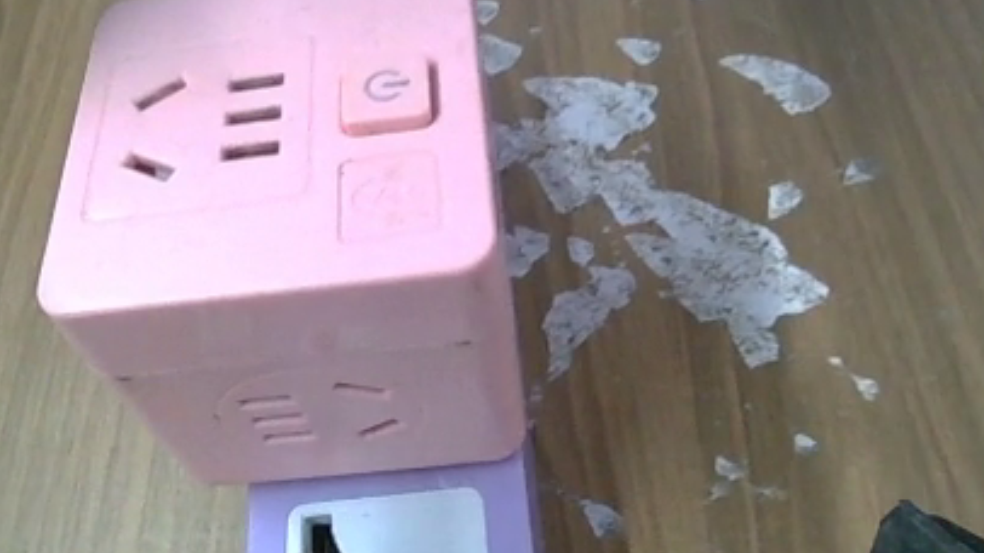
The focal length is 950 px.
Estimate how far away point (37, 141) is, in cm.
26.5
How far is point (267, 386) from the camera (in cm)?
13.3
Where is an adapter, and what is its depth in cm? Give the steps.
Pixel: (277, 258)
Edge pixels: (45, 262), (494, 203)
Size in the image = √((494 - 45)² + (262 - 203)²) = 453 px
True size ≈ 5.8 cm
Distance from the camera = focal length · true size / size in the image = 950 · 5.8 / 453 = 12.2 cm
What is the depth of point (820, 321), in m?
0.198
